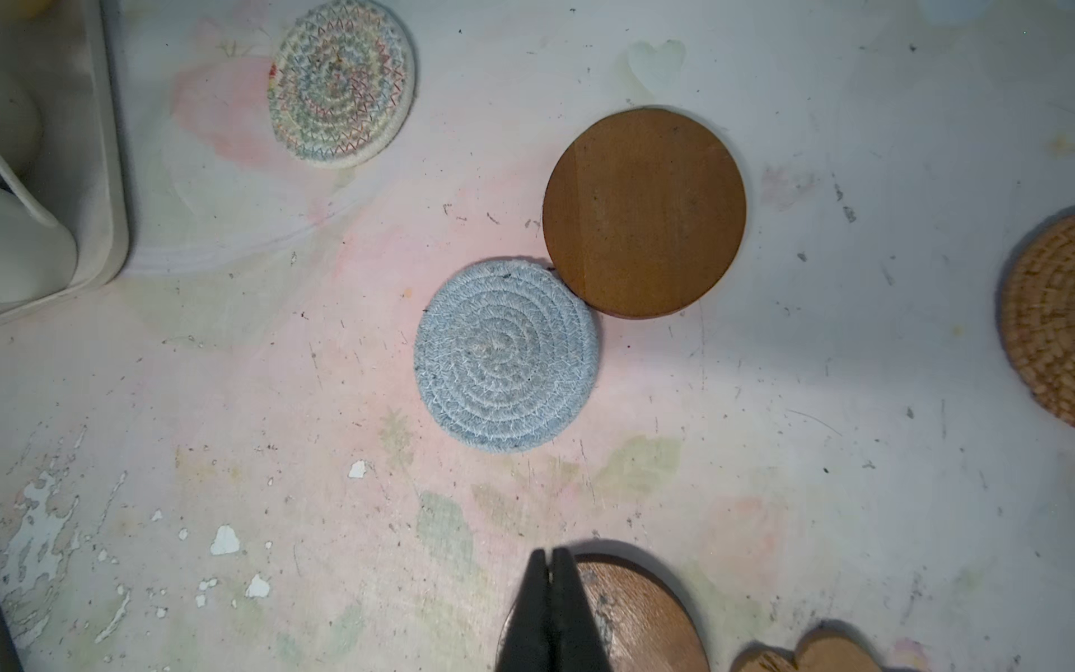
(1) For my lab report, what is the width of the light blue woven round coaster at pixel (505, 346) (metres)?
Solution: 0.107
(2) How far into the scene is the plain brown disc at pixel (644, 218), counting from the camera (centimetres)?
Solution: 21.0
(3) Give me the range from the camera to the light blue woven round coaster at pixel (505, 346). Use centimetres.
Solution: 22.2
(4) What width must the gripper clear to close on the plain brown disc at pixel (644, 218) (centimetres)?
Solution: 10.9
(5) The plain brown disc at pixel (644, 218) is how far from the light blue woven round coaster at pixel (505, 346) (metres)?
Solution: 0.103
